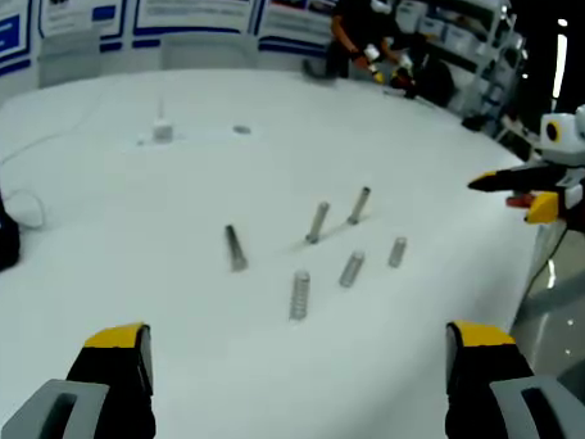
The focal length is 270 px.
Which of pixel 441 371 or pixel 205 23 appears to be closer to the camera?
pixel 441 371

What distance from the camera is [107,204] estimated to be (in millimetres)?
296

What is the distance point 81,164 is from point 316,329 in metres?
0.419

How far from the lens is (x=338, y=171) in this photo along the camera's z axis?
0.488 meters

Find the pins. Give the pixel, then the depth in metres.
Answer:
(320, 222), 0.315 metres

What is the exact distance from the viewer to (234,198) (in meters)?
0.366

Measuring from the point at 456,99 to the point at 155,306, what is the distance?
2.654 meters

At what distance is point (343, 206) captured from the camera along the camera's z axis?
41.0 cm

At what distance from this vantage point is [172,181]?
36.2 cm

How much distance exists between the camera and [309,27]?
82.54 inches

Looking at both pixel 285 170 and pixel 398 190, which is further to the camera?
pixel 398 190

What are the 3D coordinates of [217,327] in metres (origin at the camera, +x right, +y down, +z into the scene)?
(-0.067, 0.099, 0.226)

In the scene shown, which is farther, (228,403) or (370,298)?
(370,298)

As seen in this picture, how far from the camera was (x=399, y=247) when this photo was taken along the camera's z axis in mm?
348

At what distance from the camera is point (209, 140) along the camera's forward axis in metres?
0.474

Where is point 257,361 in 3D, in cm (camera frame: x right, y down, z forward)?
(-3.0, 12.2, 21.1)

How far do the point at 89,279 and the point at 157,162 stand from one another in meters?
0.229

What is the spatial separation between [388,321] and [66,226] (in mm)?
393
